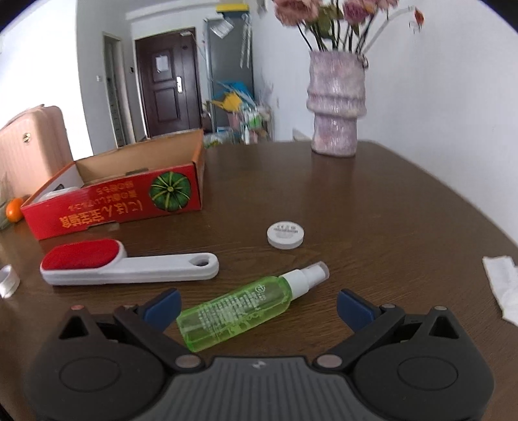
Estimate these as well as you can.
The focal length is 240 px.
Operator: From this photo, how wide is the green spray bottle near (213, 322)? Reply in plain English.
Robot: Close to 3.1 centimeters.
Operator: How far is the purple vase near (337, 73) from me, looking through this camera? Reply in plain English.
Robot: Looks like 38.4 centimeters.
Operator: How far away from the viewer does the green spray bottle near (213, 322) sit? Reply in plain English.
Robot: That's 15.5 centimeters.
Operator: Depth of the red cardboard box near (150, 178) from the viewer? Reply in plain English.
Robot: It's about 28.2 centimeters away.
